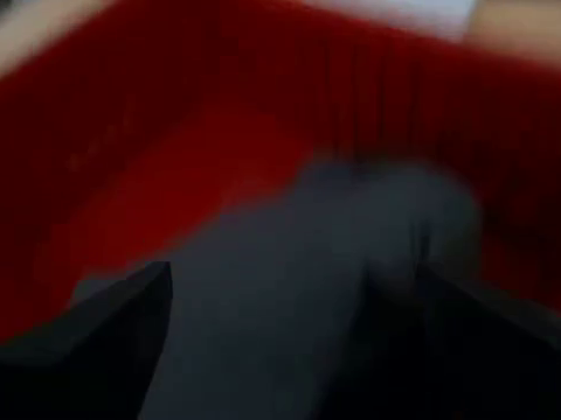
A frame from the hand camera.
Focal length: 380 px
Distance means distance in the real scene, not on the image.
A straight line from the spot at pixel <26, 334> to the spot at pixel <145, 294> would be 2.7 cm long.
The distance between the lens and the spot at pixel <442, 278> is 9.6 cm.
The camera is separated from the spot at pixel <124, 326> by 7.6 cm.
